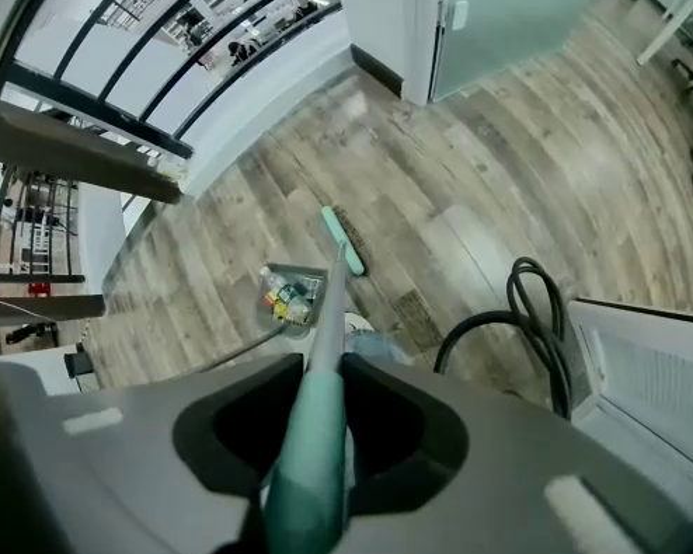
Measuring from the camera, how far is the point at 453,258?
25.09 inches

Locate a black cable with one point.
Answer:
[536,310]

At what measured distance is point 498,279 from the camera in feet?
2.004

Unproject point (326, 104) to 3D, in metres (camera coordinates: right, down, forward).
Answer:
(-0.069, -0.689, 0.688)

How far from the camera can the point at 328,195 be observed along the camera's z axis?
2.318 ft

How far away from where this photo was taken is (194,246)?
848 mm

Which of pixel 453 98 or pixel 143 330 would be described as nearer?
pixel 453 98

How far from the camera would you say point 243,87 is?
0.659m

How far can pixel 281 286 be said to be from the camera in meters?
0.758

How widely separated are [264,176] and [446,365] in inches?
38.01

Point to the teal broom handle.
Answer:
(312, 450)

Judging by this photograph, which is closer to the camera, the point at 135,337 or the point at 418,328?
the point at 418,328

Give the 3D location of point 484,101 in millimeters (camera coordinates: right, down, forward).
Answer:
(535, -630, 567)

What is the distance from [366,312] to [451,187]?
0.493 m

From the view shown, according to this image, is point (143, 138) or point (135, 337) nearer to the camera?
point (143, 138)

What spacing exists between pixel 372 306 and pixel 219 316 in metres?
0.653

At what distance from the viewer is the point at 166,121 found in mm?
568

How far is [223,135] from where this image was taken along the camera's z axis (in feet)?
2.258

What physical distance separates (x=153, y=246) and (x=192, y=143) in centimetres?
63.1
